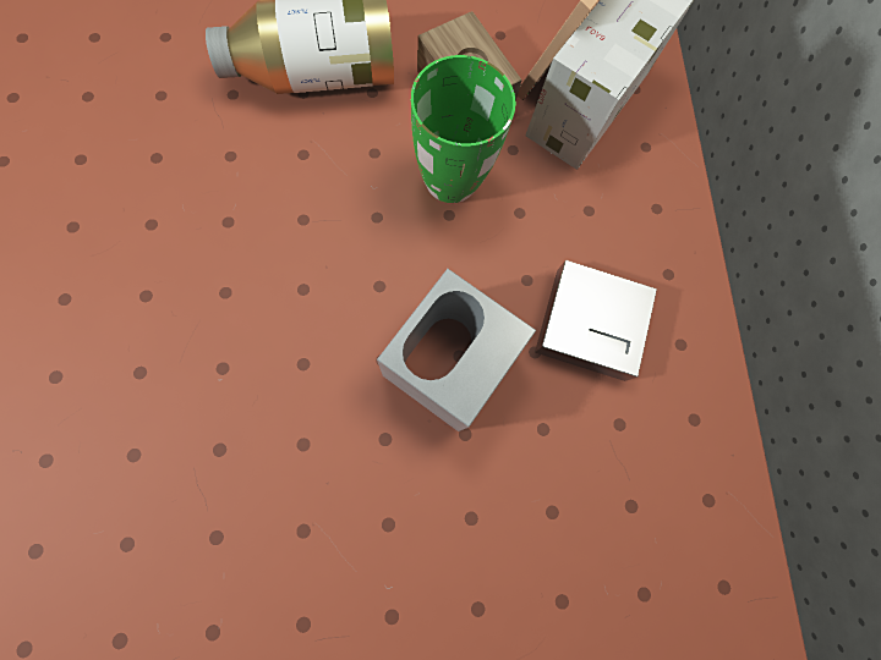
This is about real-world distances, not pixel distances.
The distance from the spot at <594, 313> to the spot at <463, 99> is 15.7 cm.
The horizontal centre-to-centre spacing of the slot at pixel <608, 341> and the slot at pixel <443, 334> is 10.6 cm.
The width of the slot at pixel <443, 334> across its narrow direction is 3.0 cm.
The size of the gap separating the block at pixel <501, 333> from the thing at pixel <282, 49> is 15.5 cm.
